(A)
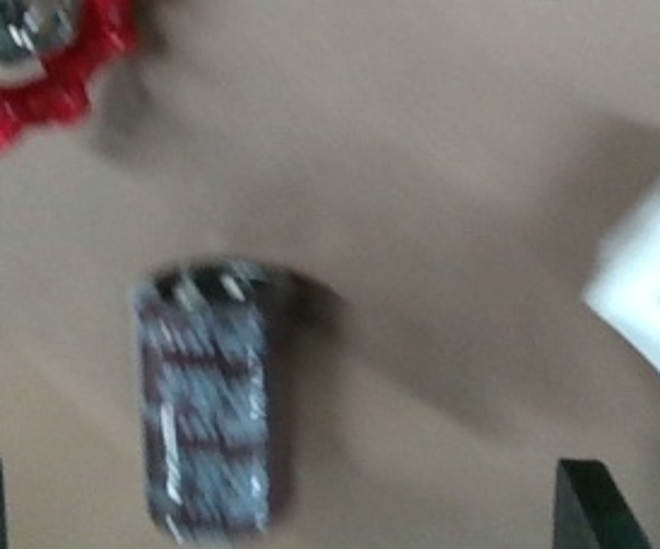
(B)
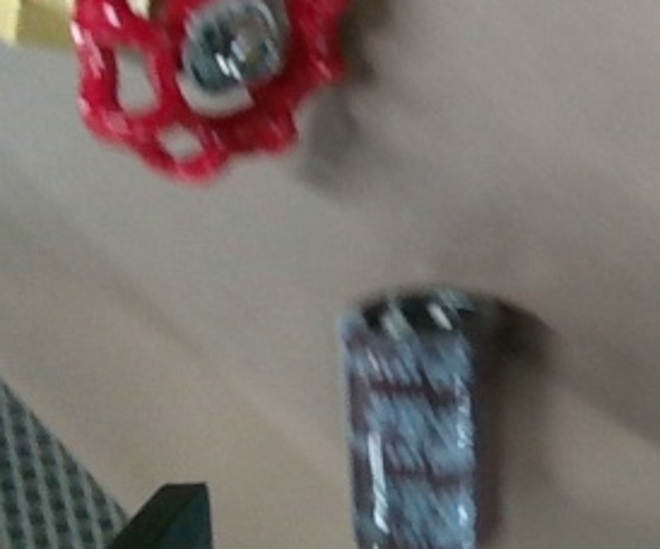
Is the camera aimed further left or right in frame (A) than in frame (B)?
right

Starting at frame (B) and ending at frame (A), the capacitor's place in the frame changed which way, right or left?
left

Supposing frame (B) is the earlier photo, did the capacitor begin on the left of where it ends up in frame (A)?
no

